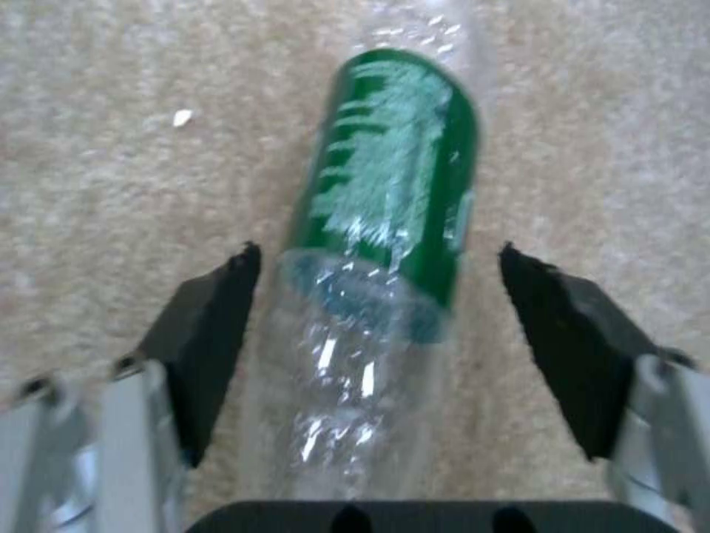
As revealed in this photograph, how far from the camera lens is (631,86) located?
0.709 feet

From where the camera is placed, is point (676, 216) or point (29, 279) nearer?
point (29, 279)

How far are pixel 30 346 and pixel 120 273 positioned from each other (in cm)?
3.3

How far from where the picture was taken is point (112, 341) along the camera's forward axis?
0.130 metres

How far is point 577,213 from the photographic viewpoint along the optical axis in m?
0.186

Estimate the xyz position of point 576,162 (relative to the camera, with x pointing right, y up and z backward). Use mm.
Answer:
(119, 43, -194)

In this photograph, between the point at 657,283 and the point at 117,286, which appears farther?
the point at 657,283

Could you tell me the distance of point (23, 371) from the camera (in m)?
0.123

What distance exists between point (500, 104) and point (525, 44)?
0.040 metres

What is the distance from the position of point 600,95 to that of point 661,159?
0.044 m

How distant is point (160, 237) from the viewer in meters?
0.142

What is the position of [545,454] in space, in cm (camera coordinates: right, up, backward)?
(8.0, -6.0, -15.2)

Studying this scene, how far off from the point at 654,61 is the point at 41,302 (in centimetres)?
33.4

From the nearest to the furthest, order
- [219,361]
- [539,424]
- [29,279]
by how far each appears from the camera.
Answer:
1. [219,361]
2. [29,279]
3. [539,424]

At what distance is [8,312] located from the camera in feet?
0.415

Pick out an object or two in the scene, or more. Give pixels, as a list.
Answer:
- green bottle (385, 214)

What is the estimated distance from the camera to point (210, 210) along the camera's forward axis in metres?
0.149

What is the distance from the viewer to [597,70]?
0.214 metres
